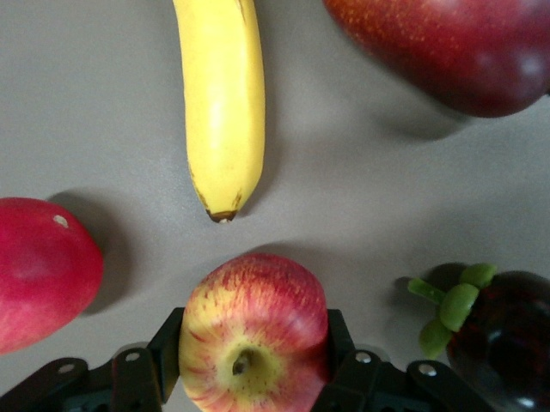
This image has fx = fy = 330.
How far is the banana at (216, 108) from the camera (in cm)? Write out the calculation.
True size ≈ 3.7 cm
Edge pixels: (184, 112), (265, 104)
Size in pixels = √((265 − 184)² + (112 − 104)²) = 81 px
Depth = focal length × true size ÷ size in pixels = 330 × 3.7 ÷ 81 = 15.1 cm
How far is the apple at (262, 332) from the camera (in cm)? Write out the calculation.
True size ≈ 6.0 cm
Edge pixels: (180, 332), (327, 332)
Size in pixels = 327 − 180 = 147 px
Depth = focal length × true size ÷ size in pixels = 330 × 6.0 ÷ 147 = 13.5 cm
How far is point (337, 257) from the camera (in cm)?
18.4
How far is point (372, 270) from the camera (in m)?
0.183
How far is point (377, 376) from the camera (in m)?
0.104
